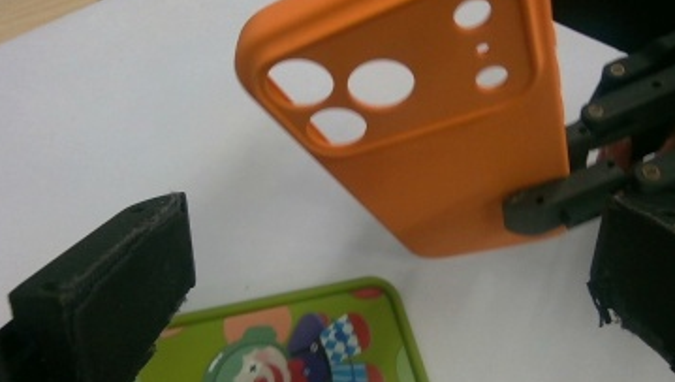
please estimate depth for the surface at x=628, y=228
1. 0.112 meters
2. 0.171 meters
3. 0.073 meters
3
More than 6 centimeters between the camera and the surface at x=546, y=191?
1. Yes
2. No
1
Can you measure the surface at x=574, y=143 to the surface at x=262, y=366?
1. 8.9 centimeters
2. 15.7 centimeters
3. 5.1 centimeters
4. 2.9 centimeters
2
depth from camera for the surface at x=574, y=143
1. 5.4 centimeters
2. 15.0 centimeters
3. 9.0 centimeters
2
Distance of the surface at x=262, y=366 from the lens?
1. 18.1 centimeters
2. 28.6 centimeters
1
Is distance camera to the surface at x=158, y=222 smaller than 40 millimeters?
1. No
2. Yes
1
